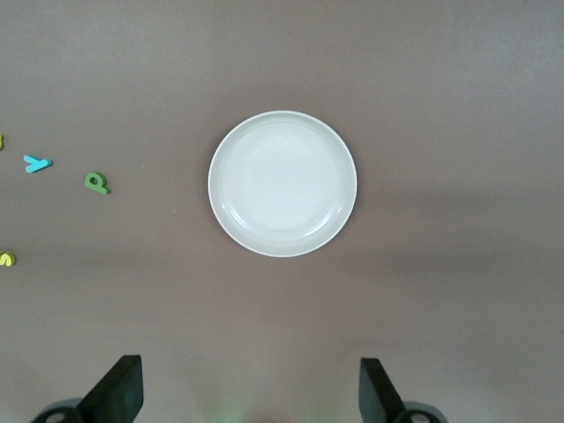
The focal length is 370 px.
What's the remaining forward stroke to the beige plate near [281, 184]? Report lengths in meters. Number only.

0.360

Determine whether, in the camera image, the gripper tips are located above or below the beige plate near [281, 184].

below

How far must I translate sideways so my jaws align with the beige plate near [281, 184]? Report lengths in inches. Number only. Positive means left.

-0.7

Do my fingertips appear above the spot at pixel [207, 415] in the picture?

yes

